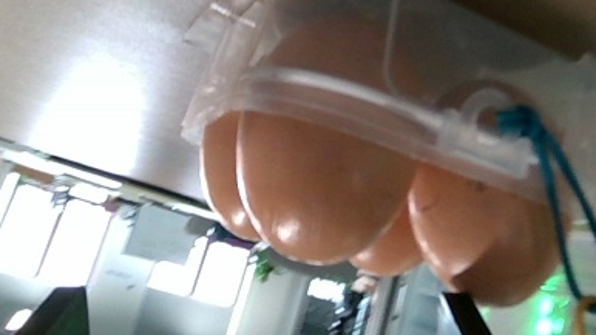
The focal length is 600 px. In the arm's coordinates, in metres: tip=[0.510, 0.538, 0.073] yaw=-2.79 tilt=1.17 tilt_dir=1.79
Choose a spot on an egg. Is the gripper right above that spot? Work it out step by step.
Egg: at (218, 152)
Where the gripper would land: (344, 48)
Offset right in the image ≈ -0.025 m
Offset up in the image ≈ 0.006 m (as if seen from straight overhead; perspective puts the point's pixel below the landing spot)
Image right, in the arm's axes = (cos(yaw), sin(yaw)) = (cos(-2.79), sin(-2.79)) = (-0.939, -0.344)
Image up, in the arm's axes = (-sin(yaw), cos(yaw)) = (0.344, -0.939)
Move = offset right × image right + offset up × image up = -0.025 × (-0.939, -0.344) + 0.006 × (0.344, -0.939) = (0.026, 0.003) m
New position = tip + move = (0.510, 0.538) + (0.026, 0.003) = (0.536, 0.541) m
Distance to move = √(0.026² + 0.003²) = 0.026 m
Lined up (within 0.02 m)? 0.026 ≥ 0.02, so no
